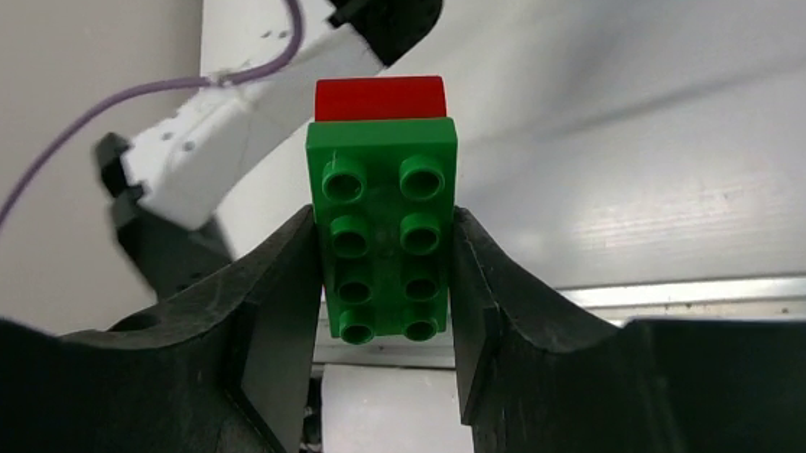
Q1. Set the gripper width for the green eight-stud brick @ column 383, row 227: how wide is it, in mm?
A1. 30mm

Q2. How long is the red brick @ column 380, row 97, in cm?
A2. 3.1cm

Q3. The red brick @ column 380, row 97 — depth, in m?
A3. 0.134m

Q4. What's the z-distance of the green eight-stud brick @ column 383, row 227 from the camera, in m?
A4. 0.130m

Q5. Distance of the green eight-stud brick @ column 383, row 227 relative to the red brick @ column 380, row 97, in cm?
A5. 3.0cm

